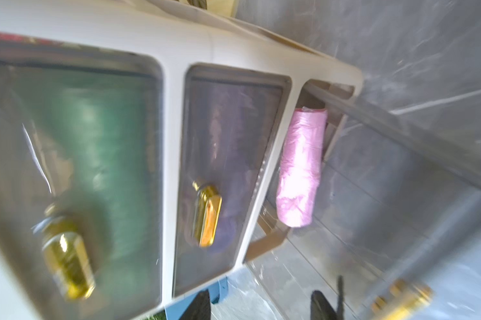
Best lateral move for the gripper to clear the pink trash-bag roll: left.
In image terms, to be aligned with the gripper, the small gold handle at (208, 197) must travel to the right.
